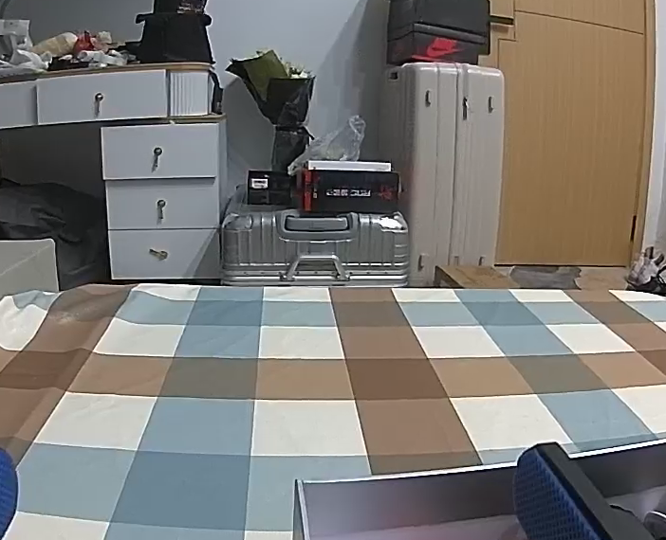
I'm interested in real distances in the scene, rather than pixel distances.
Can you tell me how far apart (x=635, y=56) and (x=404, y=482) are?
2487 millimetres

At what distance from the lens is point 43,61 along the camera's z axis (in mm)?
1512

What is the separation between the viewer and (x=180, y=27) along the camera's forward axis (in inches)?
60.66

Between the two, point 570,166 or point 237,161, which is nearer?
point 237,161

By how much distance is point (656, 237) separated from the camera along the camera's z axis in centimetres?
230.6

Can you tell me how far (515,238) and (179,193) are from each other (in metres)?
1.34

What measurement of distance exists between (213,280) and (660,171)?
192.2cm

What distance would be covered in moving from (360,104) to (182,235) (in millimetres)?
835

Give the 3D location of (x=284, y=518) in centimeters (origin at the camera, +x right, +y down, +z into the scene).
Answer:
(-2.1, 11.6, 25.5)

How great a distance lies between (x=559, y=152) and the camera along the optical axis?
7.193ft

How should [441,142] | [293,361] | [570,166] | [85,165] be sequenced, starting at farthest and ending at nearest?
[570,166] > [85,165] > [441,142] > [293,361]

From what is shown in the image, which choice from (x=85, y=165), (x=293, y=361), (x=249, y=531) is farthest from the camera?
(x=85, y=165)

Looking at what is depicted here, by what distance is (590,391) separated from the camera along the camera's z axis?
0.39m

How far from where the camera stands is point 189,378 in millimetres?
389

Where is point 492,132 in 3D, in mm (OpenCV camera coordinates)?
(468, -397, 1621)

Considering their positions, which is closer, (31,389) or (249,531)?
(249,531)

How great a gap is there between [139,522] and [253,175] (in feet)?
4.55

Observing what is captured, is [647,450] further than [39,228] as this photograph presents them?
No

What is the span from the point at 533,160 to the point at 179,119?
53.96 inches

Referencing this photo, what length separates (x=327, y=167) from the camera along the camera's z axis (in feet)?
4.69

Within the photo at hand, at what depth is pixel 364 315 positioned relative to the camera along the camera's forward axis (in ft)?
1.70

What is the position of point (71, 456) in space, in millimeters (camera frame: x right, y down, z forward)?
(-141, 103, 286)

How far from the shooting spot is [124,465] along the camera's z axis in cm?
28.4
